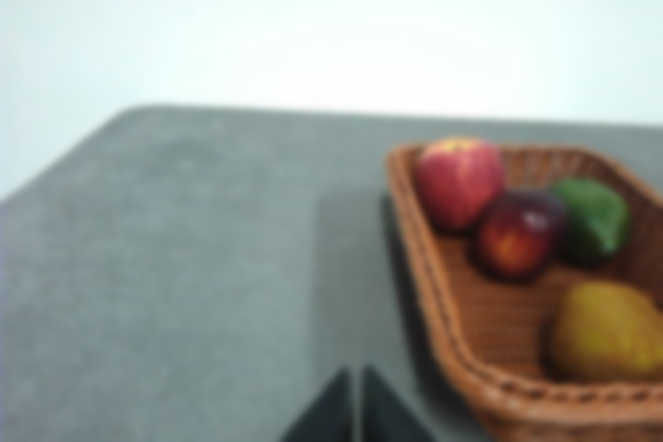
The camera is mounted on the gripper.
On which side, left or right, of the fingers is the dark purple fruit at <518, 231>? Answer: right
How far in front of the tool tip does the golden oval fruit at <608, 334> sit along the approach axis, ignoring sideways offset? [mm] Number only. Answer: 110
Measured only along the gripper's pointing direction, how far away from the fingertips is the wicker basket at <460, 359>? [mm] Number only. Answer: 76
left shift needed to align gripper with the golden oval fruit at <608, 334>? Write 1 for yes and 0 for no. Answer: 0
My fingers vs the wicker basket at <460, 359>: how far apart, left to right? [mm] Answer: right 42
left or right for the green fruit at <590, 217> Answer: right
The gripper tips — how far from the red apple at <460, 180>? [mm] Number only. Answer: 268
